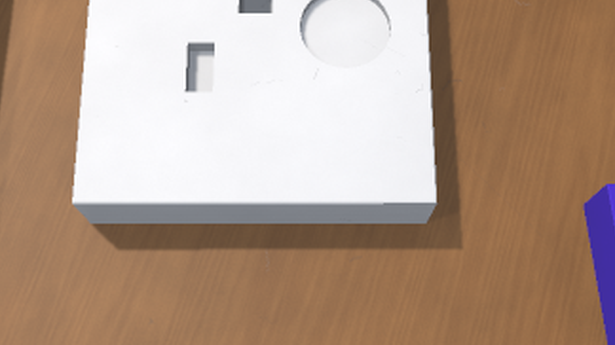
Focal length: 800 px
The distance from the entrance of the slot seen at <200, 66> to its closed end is 0.3 in.
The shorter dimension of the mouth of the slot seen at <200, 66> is 0.4 in.
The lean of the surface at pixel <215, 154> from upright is 90 degrees.
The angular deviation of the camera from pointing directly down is 19 degrees.
